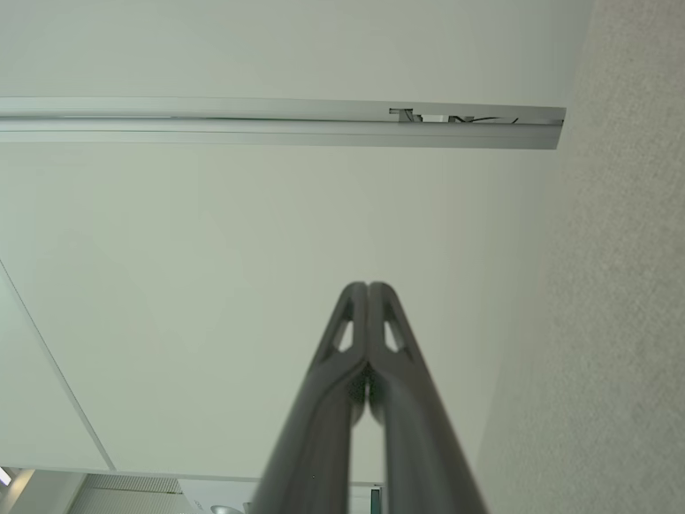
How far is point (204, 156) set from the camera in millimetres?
724

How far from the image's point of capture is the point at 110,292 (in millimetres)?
912

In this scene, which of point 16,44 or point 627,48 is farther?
point 16,44

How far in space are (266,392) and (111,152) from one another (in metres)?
0.62

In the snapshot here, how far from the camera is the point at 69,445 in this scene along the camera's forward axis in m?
1.22

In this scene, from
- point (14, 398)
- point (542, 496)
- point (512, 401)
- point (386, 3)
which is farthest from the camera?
point (14, 398)

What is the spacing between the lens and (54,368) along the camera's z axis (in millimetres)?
1048

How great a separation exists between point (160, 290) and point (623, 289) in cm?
84.2

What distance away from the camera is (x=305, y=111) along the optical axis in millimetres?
674

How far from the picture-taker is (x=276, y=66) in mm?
641

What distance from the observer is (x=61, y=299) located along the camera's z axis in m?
0.94

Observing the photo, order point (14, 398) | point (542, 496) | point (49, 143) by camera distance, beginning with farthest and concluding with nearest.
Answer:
point (14, 398)
point (49, 143)
point (542, 496)

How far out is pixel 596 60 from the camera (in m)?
0.29

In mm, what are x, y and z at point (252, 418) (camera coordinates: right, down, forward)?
(-227, 410, 1107)

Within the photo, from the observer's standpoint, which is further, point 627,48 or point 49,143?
point 49,143

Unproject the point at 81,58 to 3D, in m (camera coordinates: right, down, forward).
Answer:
(-0.382, -0.292, 0.664)

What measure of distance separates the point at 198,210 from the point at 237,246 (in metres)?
0.09

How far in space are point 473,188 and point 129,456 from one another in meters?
1.20

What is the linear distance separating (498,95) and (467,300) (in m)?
0.39

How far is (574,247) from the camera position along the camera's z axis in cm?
31.0

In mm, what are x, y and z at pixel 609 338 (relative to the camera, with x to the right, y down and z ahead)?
(164, 50, 253)
